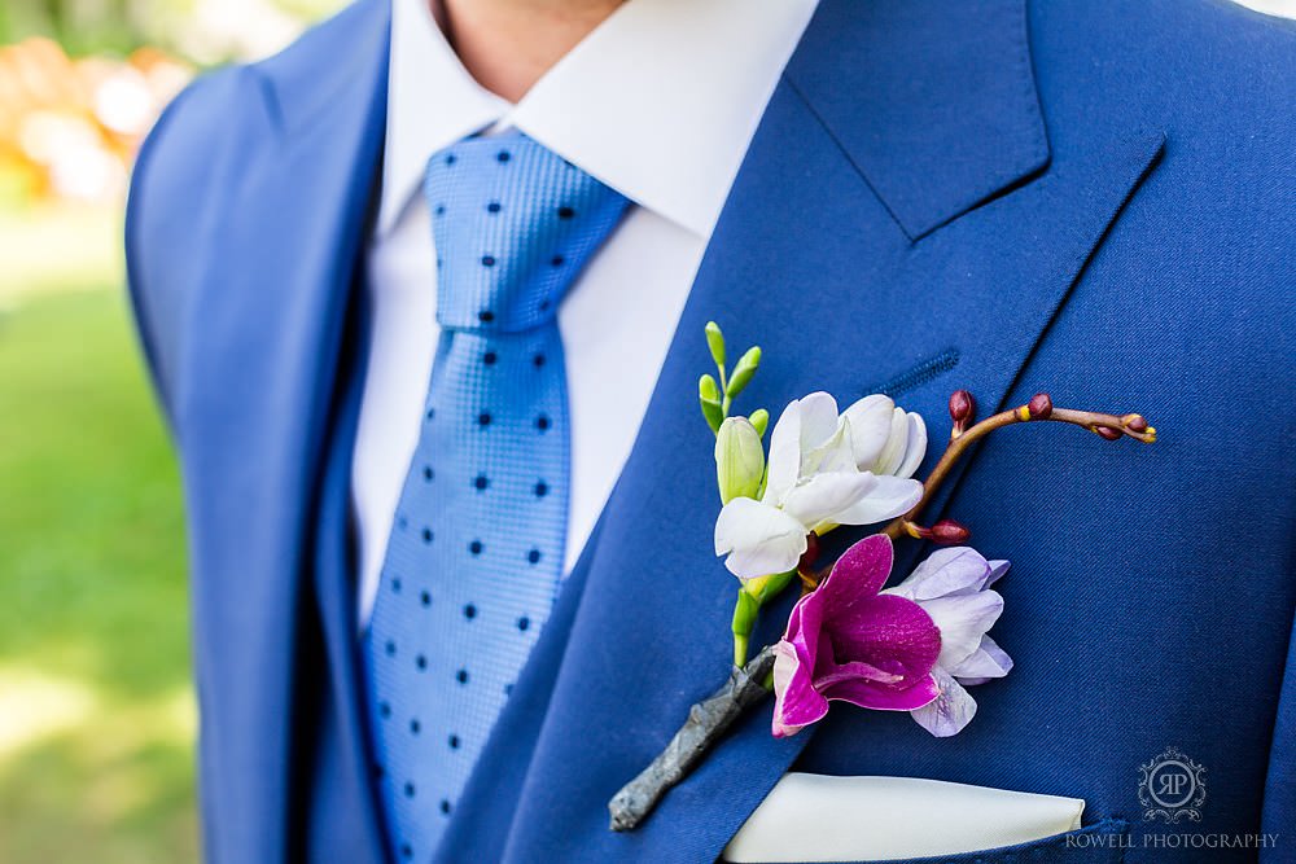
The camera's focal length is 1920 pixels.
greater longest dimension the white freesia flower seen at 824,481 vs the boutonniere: boutonniere
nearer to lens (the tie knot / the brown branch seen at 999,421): brown branch
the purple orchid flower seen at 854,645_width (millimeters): 49
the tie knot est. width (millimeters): 49
